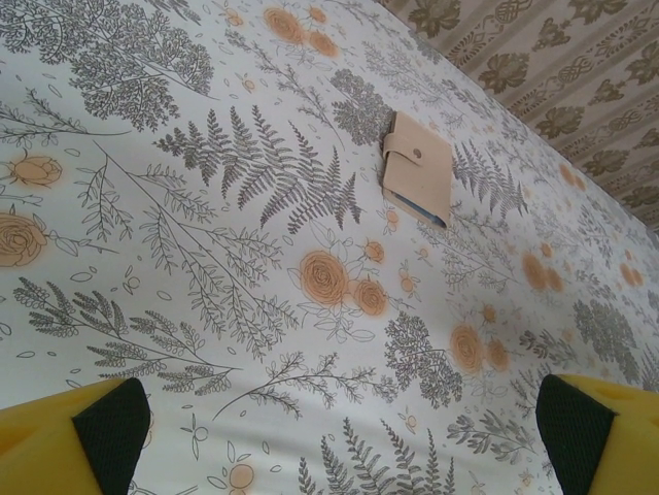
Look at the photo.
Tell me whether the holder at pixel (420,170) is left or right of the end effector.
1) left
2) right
2
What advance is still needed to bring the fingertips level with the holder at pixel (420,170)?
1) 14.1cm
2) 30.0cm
2
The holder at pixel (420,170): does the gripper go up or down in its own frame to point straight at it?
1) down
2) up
1
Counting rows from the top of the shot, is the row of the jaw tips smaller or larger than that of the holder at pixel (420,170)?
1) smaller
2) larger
2
